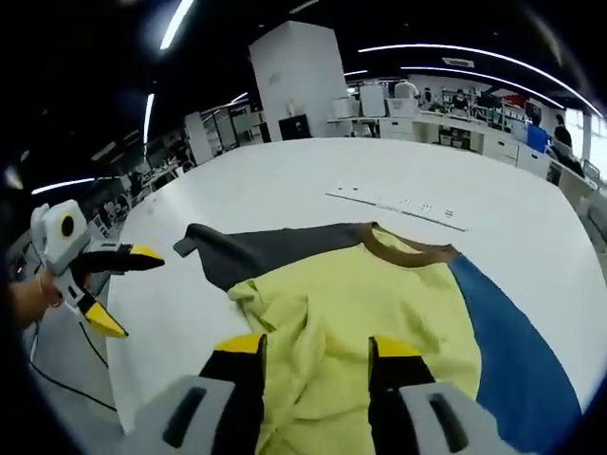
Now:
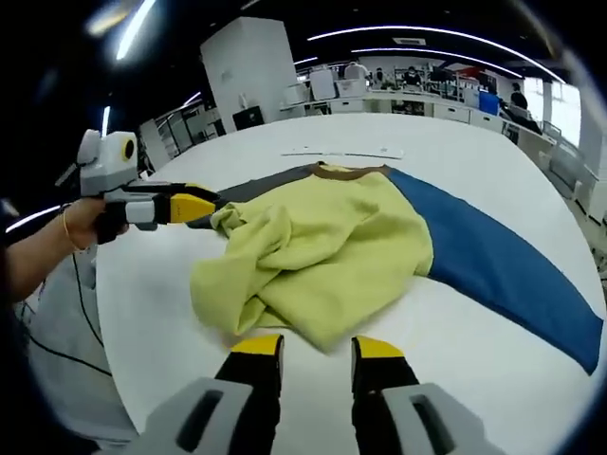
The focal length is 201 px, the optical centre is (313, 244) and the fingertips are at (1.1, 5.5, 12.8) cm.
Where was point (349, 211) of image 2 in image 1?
[402, 330]
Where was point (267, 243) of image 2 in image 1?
[294, 389]
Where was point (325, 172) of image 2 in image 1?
[379, 245]
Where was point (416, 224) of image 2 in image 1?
[472, 366]
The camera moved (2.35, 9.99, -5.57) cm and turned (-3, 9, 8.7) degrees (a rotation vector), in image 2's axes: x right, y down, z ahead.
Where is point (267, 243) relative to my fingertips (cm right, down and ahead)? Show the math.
Same point in image 1: (294, 389)
Lens distortion: too large to triangulate
Depth by eye ~ 16.5 cm
Right of the camera = (x - centre x) * depth / focal length = (267 - 313) * 16.5 / 201 = -3.8 cm
Down from the camera = (y - centre y) * depth / focal length = (243 - 244) * 16.5 / 201 = -0.1 cm
Offset = (right, down, depth) - fingertips = (-3.8, -0.1, 16.5) - (1.1, 5.5, 12.8) = (-4.9, -5.6, 3.7) cm
Between the fingers? no
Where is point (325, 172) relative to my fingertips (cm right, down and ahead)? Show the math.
Same point in image 1: (379, 245)
Lens distortion: too large to triangulate
Depth by eye ~ 32.3 cm
Right of the camera ~ 2.1 cm
Down from the camera ~ -12.2 cm
Offset = (right, down, depth) - fingertips = (2.1, -12.2, 32.3) - (1.1, 5.5, 12.8) = (1.0, -17.7, 19.5) cm
Between the fingers? no
